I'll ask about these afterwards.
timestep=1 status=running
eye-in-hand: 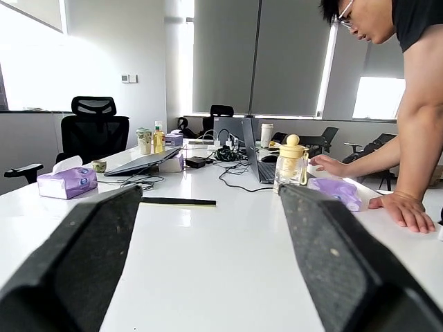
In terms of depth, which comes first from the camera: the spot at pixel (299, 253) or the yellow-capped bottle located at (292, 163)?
the spot at pixel (299, 253)
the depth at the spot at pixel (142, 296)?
28 cm
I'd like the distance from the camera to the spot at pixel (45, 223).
45 cm
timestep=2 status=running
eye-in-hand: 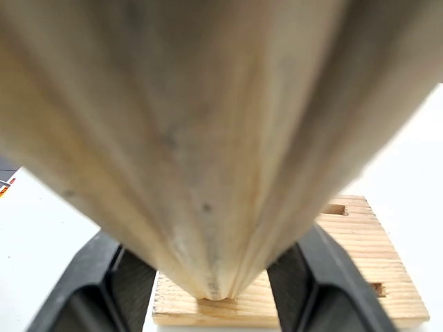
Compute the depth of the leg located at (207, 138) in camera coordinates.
4 cm
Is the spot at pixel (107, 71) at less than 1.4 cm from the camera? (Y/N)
N
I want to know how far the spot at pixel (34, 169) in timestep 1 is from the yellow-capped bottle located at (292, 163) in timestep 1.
139 cm
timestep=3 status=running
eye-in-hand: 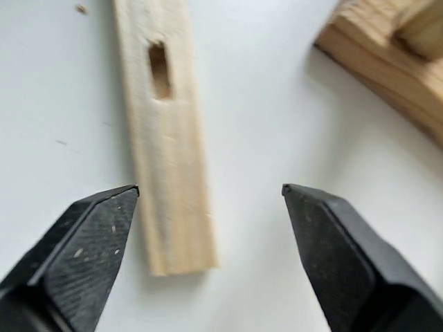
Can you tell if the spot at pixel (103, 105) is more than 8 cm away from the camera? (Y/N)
Y
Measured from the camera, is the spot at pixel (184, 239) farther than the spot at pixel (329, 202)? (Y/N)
Y
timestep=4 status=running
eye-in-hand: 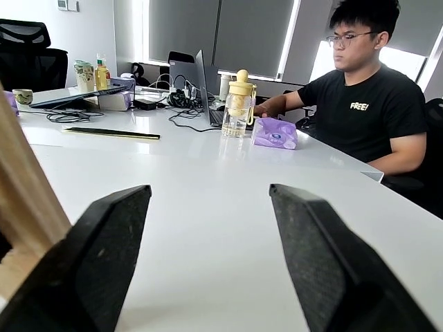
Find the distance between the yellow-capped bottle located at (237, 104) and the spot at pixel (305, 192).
58 cm
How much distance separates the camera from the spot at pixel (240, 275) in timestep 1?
32 cm
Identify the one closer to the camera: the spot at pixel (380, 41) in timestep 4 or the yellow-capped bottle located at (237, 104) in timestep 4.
the yellow-capped bottle located at (237, 104) in timestep 4
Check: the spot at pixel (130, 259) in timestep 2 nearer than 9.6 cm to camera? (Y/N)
Y
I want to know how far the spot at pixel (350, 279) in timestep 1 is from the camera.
5 cm
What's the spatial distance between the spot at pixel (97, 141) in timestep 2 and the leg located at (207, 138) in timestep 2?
2 cm
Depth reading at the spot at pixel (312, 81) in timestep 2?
4 cm
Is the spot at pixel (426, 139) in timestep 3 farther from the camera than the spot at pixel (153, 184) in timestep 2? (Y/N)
Y
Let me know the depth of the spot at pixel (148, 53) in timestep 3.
11 cm
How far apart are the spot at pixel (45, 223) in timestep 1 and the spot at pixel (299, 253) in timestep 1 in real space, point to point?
55 cm
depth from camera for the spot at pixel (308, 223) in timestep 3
7 cm
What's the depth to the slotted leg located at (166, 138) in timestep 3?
11 cm
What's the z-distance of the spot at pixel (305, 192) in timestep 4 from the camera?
8 cm
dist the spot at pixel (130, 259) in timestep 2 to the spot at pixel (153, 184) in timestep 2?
3 cm
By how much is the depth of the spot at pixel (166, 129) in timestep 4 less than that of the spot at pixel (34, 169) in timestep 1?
55 cm
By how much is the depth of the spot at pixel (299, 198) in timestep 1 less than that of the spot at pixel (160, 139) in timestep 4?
46 cm
